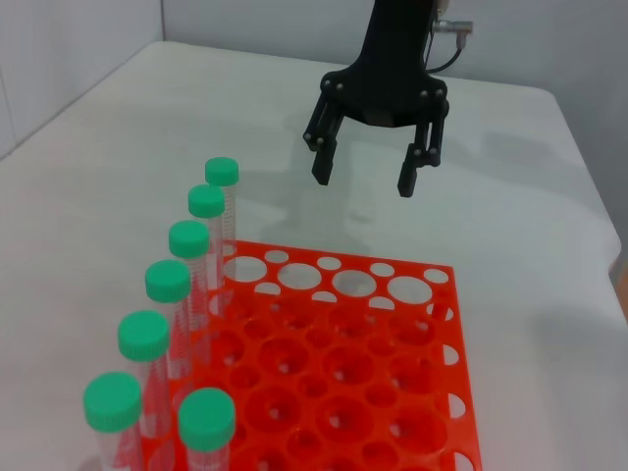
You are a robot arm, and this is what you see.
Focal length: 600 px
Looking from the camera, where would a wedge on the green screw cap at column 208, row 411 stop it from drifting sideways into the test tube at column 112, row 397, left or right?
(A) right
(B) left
(B) left

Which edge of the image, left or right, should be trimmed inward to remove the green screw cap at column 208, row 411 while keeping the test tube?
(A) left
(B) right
(B) right

